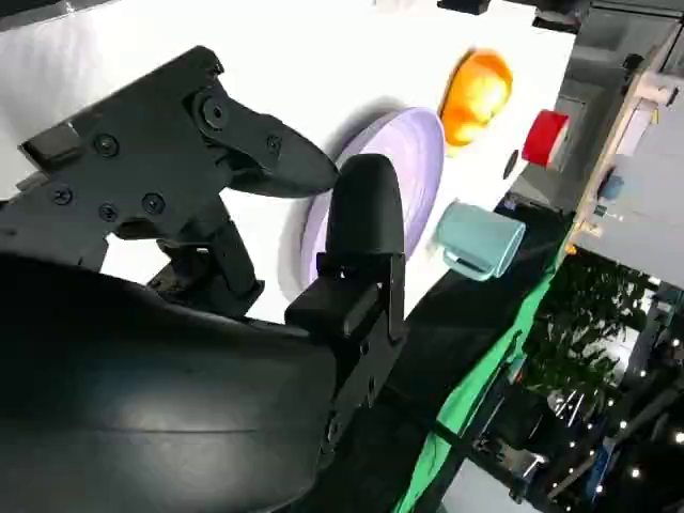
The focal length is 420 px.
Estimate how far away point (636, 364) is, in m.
4.118
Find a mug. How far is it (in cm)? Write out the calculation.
Location: (481, 241)
Opposite edges: (436, 228), (513, 257)
Apparent size = sqrt((513 - 436)^2 + (257 - 228)^2) = 82 px
Physical size ≈ 11.0 cm
Distance from the camera = focal length * physical size / apparent size = 420 * 11.0 / 82 = 56.3 cm
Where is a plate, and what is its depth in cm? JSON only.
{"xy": [412, 160], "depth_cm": 39.2}
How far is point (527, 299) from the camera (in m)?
1.021
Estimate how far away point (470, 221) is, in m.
0.540
